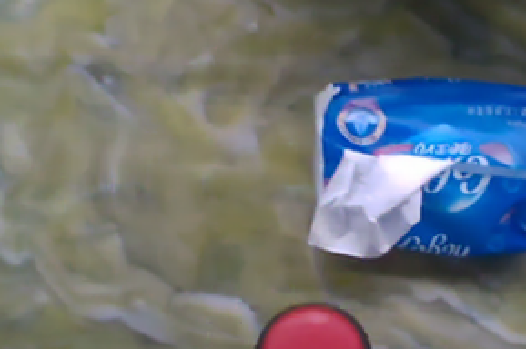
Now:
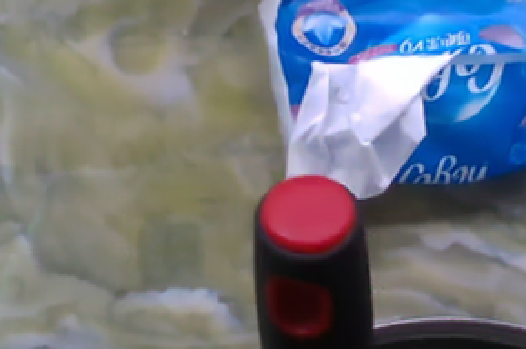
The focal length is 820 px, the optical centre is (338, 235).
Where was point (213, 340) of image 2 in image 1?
[240, 338]
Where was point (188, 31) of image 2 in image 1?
[263, 100]
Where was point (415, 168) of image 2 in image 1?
[413, 239]
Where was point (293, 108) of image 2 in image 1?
[325, 180]
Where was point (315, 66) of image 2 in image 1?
[346, 153]
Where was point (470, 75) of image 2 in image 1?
[464, 179]
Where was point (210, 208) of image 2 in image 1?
[256, 238]
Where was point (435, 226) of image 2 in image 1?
[426, 282]
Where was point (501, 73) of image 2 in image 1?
[487, 183]
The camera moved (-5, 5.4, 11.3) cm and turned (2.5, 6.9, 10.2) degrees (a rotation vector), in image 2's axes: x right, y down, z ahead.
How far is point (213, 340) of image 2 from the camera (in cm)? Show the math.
Match in image 1: (240, 338)
Lens distortion: small
With the camera's turn undone = (240, 338) rotated by (-2.5, -6.9, -10.2) degrees = (161, 402)
Disparity in y = 402 - 340 = 62 px
Pixels from centre = 402 - 235 = 167 px
Depth = (focal length * move down - pixels from centre * move ahead) / disparity = (820 * 5.4 - 167 * 11.3) / 62 = (4428 - 1887.1) / 62 = 2540.9 / 62 = 41.0 cm
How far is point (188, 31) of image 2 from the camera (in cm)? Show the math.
Match in image 1: (263, 100)
Lens distortion: small
With the camera's turn undone = (263, 100) rotated by (-2.5, -6.9, -10.2) degrees = (143, 158)
Disparity in y = 158 - 31 = 127 px
Pixels from centre = 158 - 235 = -77 px
Depth = (focal length * move down - pixels from centre * move ahead) / disparity = (820 * 5.4 - (-77) * 11.3) / 127 = (4428 - (-870.1)) / 127 = 5298.1 / 127 = 41.7 cm
